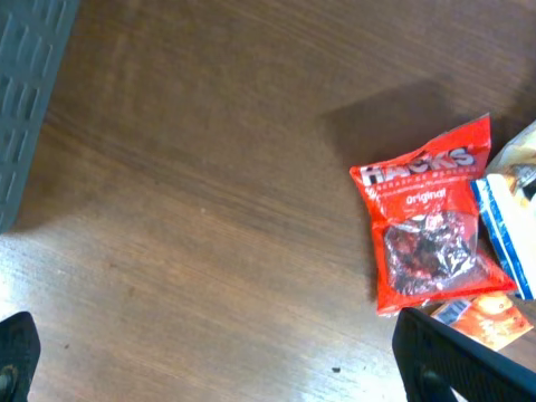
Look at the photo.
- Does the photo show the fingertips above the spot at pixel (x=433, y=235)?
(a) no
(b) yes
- a
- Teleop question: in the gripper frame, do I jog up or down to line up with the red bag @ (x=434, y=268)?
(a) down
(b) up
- a
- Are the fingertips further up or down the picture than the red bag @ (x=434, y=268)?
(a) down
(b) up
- a
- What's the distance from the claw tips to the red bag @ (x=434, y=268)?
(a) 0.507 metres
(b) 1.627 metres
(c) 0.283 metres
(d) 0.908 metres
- c
